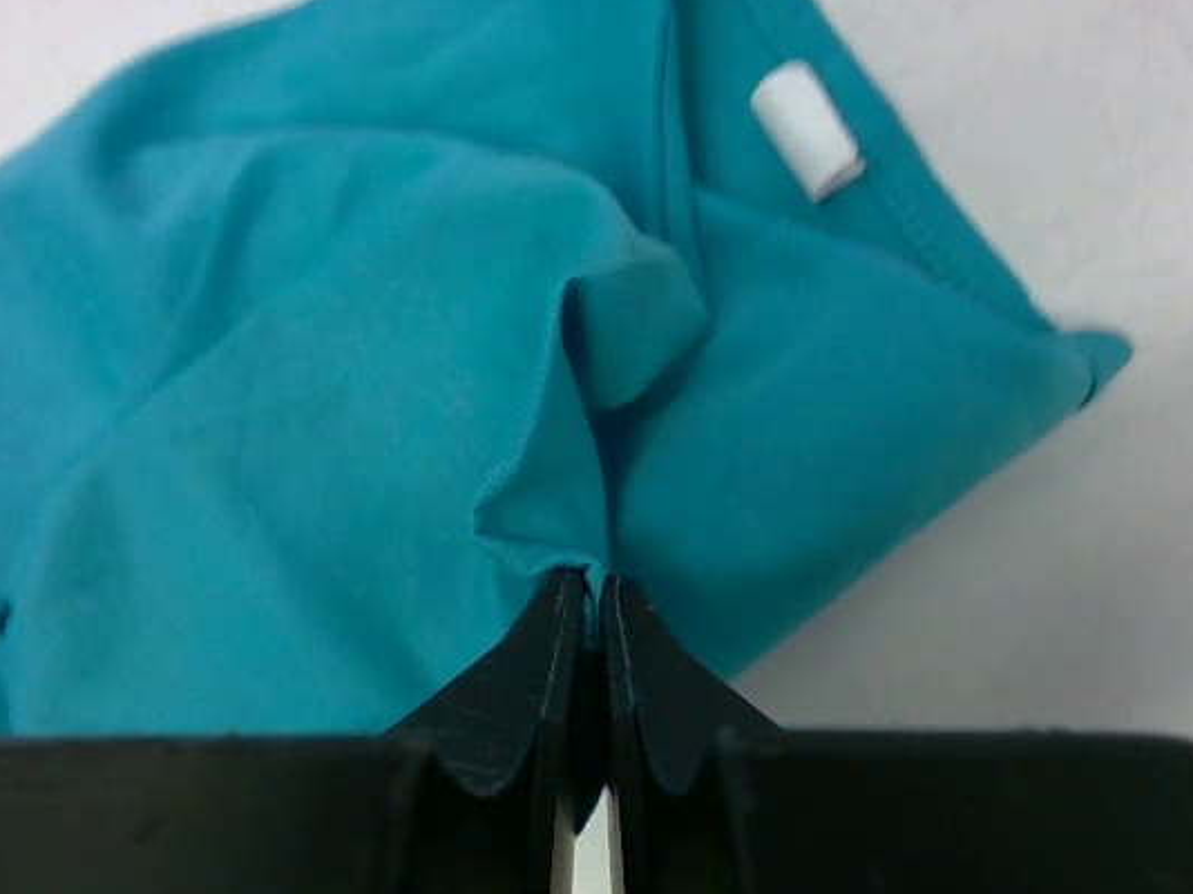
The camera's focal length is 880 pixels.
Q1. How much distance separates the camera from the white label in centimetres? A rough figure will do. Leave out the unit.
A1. 18

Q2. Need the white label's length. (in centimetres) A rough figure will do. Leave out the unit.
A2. 3

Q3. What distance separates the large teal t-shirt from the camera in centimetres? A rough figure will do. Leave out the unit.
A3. 18

